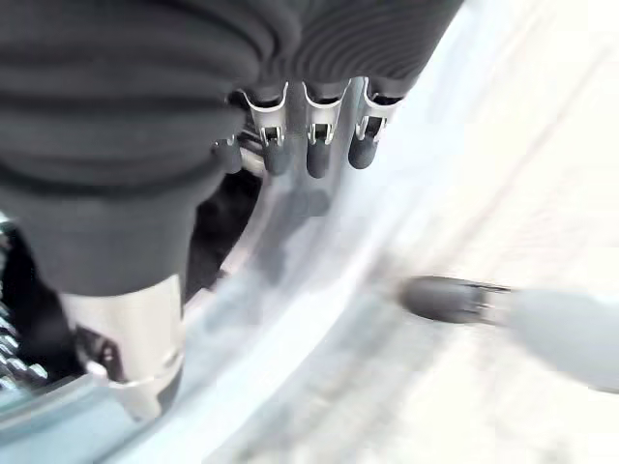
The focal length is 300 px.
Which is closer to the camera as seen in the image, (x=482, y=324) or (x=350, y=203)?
(x=350, y=203)

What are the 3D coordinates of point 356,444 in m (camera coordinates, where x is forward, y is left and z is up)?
(0.475, -0.095, -0.308)

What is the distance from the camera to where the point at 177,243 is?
62 millimetres

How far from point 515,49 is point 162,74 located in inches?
25.79

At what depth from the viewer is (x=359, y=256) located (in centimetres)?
16.5

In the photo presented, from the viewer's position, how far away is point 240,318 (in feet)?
0.48

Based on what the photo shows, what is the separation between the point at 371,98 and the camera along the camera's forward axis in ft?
0.38

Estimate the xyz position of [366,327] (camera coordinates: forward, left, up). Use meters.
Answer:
(0.516, -0.120, -0.137)

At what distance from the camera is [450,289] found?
0.45 meters

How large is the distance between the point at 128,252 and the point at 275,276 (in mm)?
94

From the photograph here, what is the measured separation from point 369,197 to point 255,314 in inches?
3.60

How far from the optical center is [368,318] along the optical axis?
518 mm

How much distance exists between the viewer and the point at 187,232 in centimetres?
6.4

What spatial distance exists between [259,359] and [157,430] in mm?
89

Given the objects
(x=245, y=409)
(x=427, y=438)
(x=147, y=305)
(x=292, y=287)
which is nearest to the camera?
(x=147, y=305)

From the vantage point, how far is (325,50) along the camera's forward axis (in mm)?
70

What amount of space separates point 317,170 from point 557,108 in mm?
506

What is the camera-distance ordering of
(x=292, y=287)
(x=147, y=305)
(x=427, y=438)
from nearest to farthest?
(x=147, y=305) → (x=292, y=287) → (x=427, y=438)

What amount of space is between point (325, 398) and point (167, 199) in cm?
52.0

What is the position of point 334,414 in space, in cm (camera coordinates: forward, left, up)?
(49.2, -6.3, -27.1)

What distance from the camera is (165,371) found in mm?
76

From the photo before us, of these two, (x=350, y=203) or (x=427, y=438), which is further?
(x=427, y=438)

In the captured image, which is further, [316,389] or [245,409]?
[316,389]
